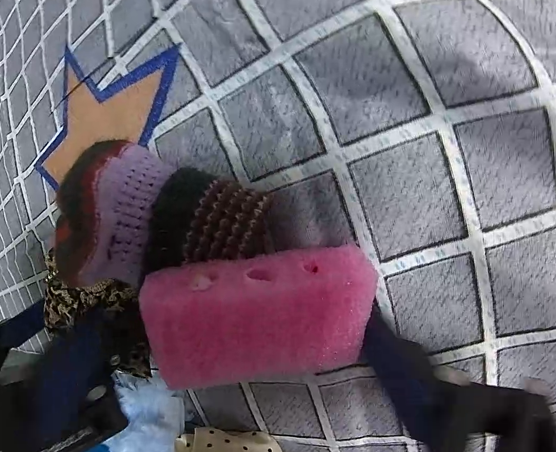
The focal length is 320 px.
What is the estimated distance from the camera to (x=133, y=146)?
0.111 m

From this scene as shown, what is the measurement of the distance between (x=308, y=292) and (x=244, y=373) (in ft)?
0.114

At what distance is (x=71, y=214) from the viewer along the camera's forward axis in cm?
8.1

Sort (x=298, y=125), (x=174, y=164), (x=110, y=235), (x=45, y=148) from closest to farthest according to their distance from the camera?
(x=110, y=235) → (x=298, y=125) → (x=174, y=164) → (x=45, y=148)

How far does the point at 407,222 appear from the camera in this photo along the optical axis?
0.104m

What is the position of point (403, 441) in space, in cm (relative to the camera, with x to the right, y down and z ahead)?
(6.2, 9.9, 12.0)

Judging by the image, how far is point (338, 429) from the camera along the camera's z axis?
0.132 m

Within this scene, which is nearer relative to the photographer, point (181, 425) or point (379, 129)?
point (379, 129)

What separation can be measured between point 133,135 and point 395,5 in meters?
0.130

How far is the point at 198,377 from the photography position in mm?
94

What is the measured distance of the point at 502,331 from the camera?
0.314ft

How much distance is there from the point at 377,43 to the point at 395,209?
5.4cm

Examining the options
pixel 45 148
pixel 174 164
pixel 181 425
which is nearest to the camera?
pixel 174 164

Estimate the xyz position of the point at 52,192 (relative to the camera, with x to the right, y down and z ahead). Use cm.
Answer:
(-15.6, -2.3, 18.6)

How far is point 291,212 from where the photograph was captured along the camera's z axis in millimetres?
121

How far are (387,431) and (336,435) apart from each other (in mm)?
26

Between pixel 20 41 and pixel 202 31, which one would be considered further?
pixel 20 41

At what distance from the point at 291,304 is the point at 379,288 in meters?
0.042

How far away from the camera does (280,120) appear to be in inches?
4.48

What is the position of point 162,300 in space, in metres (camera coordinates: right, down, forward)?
(-0.031, 0.021, 0.083)

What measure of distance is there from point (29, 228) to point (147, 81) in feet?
0.605

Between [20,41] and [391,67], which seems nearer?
[391,67]

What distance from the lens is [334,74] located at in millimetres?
99
